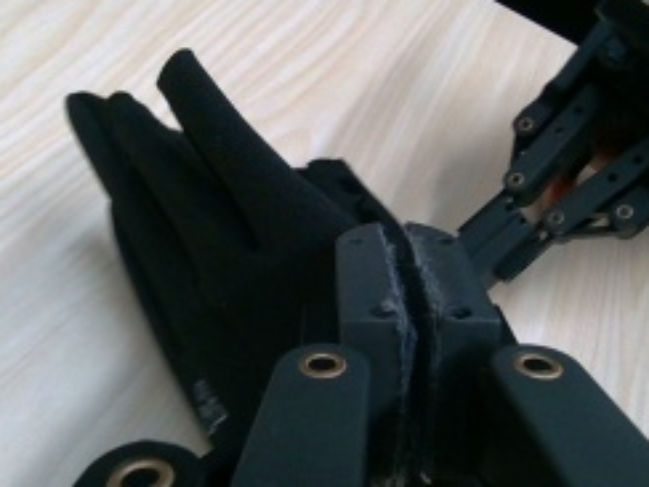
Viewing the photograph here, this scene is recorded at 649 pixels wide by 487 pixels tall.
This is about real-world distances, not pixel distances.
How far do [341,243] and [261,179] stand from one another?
58 mm

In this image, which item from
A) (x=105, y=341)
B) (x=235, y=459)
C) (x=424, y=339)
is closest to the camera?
(x=235, y=459)

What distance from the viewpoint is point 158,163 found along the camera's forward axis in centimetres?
17.7

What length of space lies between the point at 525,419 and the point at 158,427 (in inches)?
5.43

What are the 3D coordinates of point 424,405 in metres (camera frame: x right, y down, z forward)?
(0.014, 0.023, 0.083)

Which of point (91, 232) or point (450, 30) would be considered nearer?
point (91, 232)

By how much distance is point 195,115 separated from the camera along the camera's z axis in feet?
0.560

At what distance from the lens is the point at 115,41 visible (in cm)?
26.8

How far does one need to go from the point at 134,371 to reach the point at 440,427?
126mm

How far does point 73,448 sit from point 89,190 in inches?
3.72

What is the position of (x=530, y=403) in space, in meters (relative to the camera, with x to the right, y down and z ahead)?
(0.023, 0.018, 0.064)

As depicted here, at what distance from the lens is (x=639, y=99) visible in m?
0.206

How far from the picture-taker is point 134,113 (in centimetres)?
19.2

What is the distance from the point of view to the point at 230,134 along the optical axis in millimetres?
165

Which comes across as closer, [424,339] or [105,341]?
[424,339]

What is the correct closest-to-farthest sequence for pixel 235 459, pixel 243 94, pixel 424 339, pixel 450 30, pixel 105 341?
pixel 235 459, pixel 424 339, pixel 105 341, pixel 243 94, pixel 450 30

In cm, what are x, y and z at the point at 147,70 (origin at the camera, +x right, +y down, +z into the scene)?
(-8.0, -7.8, 26.2)

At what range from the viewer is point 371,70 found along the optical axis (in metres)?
0.311

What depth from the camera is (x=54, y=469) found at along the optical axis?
16.1 centimetres

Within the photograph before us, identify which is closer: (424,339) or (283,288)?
(424,339)

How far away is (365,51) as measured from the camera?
0.319 metres

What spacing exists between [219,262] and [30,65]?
0.510 ft

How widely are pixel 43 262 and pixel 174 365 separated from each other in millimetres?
60
